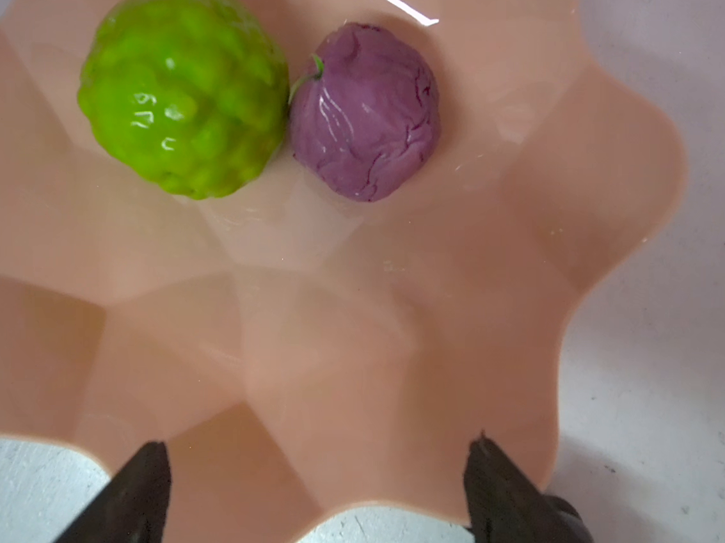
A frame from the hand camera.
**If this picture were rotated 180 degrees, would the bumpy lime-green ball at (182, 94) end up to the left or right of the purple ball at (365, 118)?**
Right

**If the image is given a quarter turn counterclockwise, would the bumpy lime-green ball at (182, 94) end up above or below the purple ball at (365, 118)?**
Below

